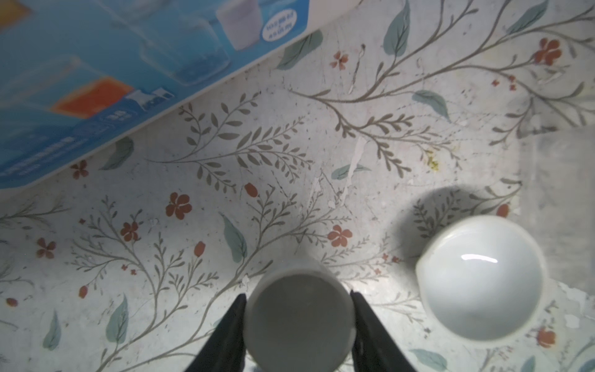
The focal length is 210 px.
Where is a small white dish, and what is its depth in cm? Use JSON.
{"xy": [480, 267], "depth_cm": 12.2}
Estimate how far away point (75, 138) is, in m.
0.10
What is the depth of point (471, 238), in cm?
11.3
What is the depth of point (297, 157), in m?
0.13
